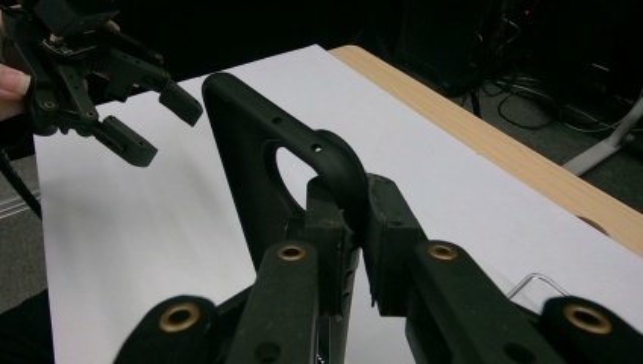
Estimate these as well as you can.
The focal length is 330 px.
Between the white table cover at (188, 228) and pixel (533, 137), which is nearer the lens?
1. the white table cover at (188, 228)
2. pixel (533, 137)
1
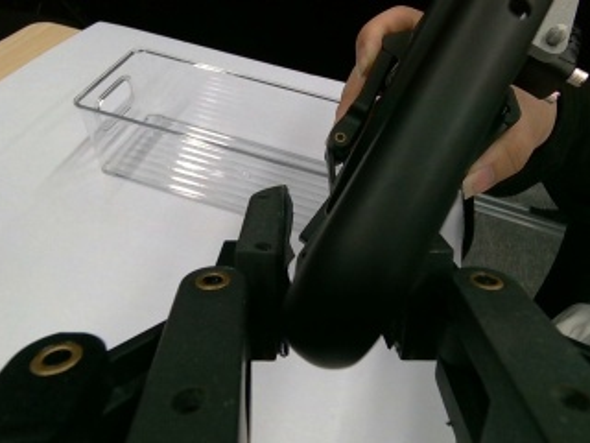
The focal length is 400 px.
Between pixel (578, 191) and the tray at (124, 78), which is nearer the lens?
1. pixel (578, 191)
2. the tray at (124, 78)
1
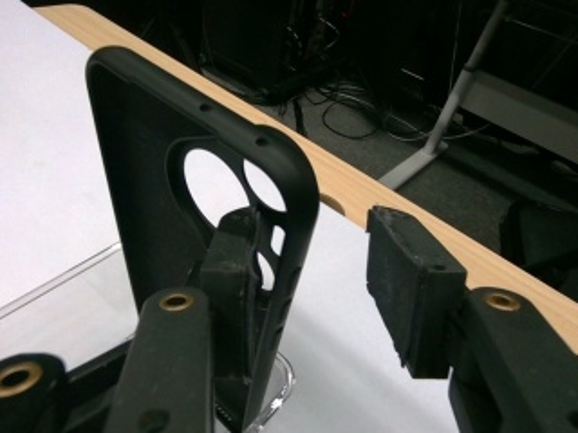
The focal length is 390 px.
Between pixel (517, 26) and pixel (470, 190), which is nearer the lens?
1. pixel (517, 26)
2. pixel (470, 190)
1
